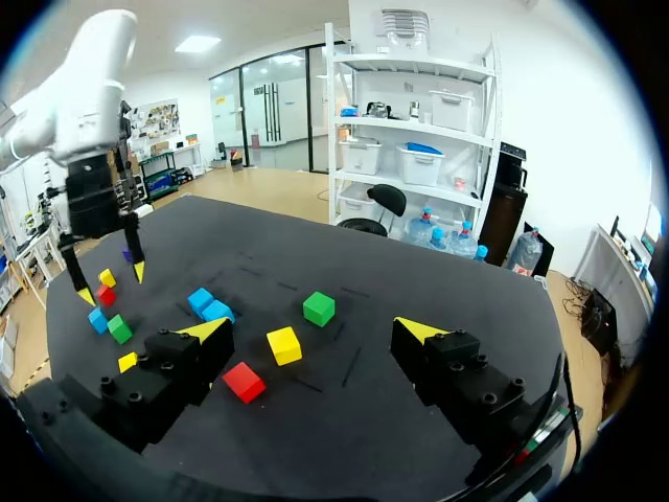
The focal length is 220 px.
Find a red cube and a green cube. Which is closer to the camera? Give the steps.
Red cube: at (240, 379), depth ~ 18.1 cm
Green cube: at (319, 305), depth ~ 26.9 cm
Depths: 18.1 < 26.9
Answer: red cube
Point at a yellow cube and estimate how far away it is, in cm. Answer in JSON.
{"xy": [284, 344], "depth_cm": 22.0}
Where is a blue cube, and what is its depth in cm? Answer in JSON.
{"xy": [201, 298], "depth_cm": 27.4}
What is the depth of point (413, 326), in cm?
9.1
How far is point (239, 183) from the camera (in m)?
3.218
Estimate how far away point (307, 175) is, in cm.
351.3
